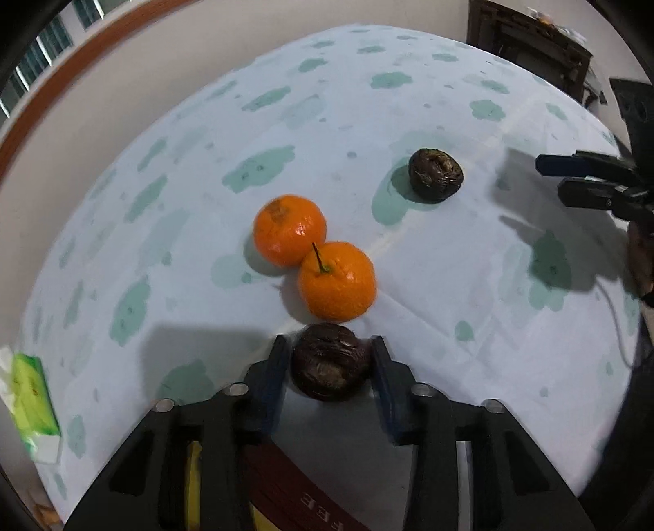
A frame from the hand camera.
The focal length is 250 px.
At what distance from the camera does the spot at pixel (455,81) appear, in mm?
Somewhere near 227 mm.
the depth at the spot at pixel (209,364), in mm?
About 134 mm.
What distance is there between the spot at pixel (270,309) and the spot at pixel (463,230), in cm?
My estimate is 13.0 cm.
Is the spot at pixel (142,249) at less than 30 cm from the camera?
yes
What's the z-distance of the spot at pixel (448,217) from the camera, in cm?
It's roughly 14.9 cm from the lens.
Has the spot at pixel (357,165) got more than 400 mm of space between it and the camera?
no
